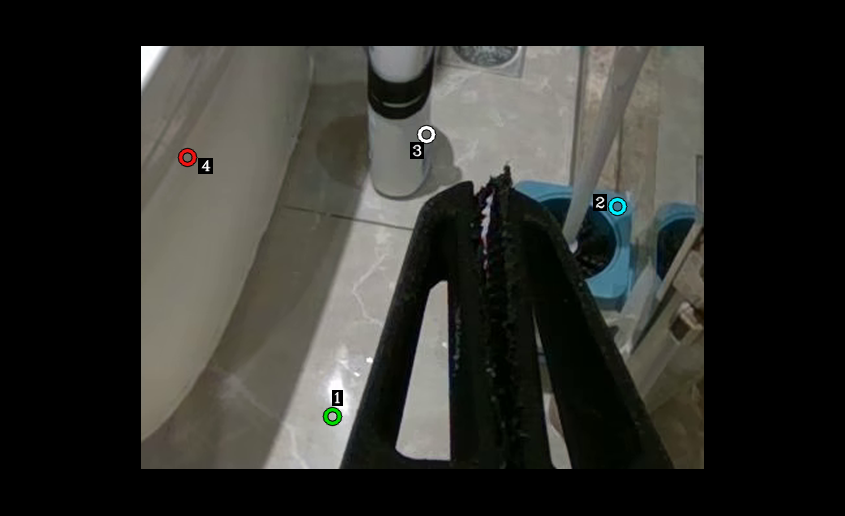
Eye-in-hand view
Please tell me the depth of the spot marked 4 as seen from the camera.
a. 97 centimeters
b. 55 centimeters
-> b. 55 centimeters
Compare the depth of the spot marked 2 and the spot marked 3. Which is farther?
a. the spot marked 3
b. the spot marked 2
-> a. the spot marked 3
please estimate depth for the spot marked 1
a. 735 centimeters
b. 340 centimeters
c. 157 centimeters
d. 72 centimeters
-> d. 72 centimeters
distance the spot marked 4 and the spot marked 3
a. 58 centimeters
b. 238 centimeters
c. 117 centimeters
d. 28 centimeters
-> d. 28 centimeters
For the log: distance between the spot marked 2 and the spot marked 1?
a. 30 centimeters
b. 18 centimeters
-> a. 30 centimeters
